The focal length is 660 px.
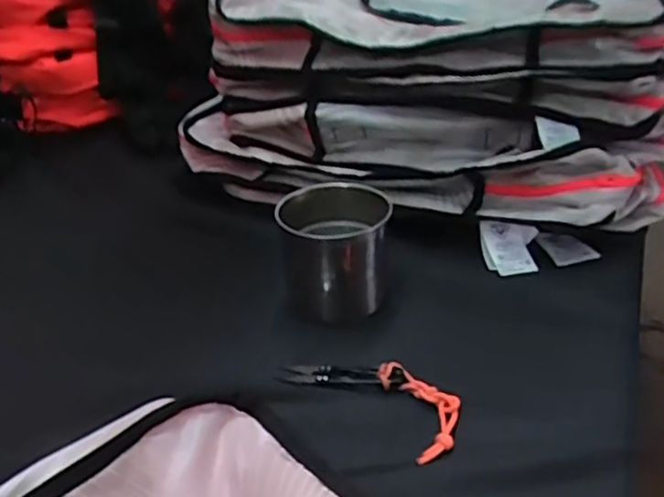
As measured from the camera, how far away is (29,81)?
976 millimetres

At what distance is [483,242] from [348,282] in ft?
0.545

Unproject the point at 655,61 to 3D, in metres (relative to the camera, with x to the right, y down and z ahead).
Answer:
(0.330, -0.191, 0.671)

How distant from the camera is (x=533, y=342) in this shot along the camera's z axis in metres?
0.594

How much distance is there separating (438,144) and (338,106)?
0.120m

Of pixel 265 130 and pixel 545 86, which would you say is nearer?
pixel 545 86

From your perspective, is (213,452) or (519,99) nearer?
(213,452)

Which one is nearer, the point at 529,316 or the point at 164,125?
the point at 529,316

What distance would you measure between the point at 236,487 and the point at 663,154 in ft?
1.889

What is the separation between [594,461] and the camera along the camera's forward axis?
44.1cm

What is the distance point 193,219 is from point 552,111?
1.414 feet

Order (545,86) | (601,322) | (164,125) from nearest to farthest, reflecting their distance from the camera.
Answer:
(601,322)
(545,86)
(164,125)

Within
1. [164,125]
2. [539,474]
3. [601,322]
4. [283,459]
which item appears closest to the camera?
[283,459]

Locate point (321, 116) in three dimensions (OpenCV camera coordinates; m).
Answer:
(-0.012, -0.147, 0.729)

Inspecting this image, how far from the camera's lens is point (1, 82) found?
3.188ft

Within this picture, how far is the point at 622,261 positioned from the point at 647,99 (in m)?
0.163

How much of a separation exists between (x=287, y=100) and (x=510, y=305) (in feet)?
1.162

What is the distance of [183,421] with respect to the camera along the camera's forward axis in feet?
1.263

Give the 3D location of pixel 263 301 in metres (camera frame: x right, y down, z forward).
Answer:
(-0.072, 0.056, 0.693)

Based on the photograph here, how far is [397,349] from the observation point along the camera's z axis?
59.7cm

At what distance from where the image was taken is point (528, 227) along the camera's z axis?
64.6cm

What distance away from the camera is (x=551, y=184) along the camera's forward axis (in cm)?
63.2

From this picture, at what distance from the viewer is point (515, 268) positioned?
0.643 meters
